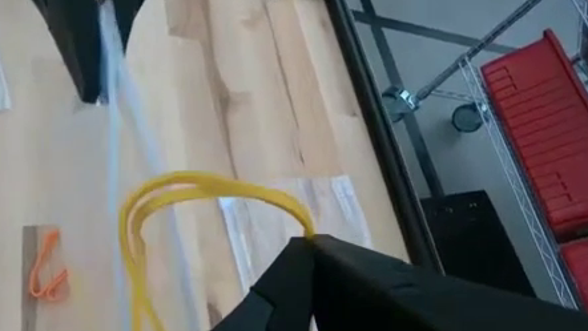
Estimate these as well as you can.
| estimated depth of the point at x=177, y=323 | 12.7 in |
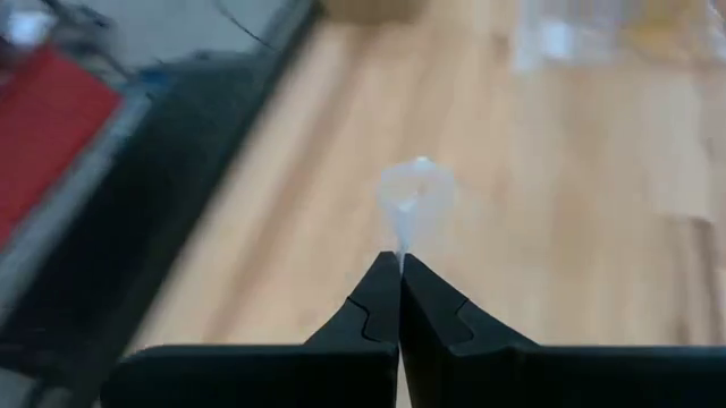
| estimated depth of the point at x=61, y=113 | 36.3 in |
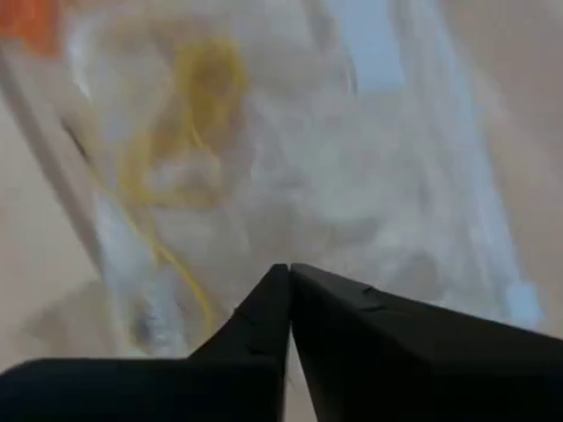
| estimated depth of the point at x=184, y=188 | 5.9 in |
